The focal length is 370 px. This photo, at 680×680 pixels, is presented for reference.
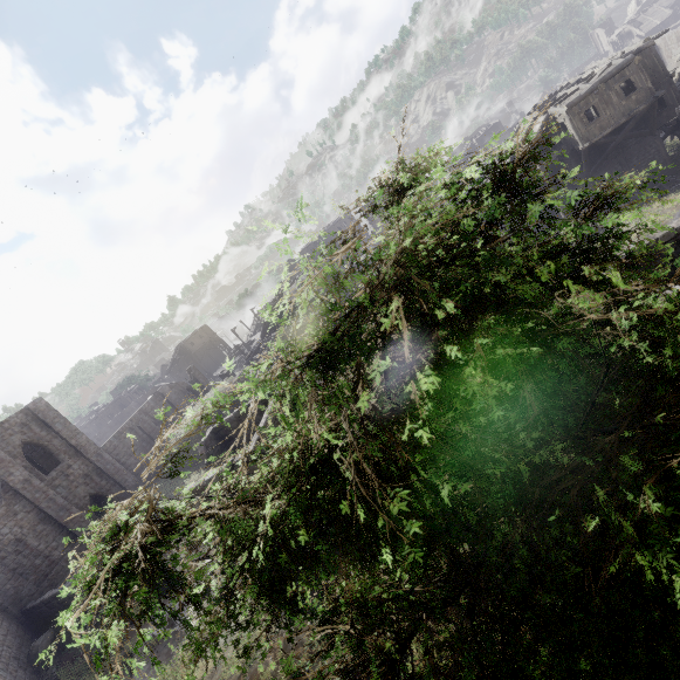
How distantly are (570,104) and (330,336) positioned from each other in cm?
3233

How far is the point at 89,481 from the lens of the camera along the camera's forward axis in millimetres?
29078

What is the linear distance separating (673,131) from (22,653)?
5347 cm

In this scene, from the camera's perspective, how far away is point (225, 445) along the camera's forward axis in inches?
839

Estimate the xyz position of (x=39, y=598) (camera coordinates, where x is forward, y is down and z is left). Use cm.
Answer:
(2153, 1472, 1708)

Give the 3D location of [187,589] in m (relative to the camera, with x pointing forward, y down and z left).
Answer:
(4.53, 3.01, 1.83)

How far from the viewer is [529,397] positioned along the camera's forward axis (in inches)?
119

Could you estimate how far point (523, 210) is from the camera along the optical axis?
3.69m

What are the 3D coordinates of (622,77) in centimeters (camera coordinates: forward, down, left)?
(2421, -1710, -1844)

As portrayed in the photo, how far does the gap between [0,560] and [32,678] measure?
7880 mm

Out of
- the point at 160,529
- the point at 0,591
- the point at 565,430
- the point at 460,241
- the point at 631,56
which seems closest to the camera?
the point at 460,241

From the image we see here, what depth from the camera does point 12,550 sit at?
23.5m

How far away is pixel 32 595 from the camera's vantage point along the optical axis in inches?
903

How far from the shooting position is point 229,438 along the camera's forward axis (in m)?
21.4

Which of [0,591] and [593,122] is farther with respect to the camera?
[593,122]

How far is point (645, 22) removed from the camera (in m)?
73.4

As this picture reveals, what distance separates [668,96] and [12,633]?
172 ft

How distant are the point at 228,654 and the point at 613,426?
15382 millimetres

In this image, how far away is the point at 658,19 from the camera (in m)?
71.8

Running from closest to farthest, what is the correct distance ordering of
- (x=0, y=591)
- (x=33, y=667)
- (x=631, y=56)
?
(x=33, y=667) < (x=0, y=591) < (x=631, y=56)

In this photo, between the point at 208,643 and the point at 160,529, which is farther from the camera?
the point at 208,643

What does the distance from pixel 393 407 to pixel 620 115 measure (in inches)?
1314

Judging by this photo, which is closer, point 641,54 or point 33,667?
point 33,667
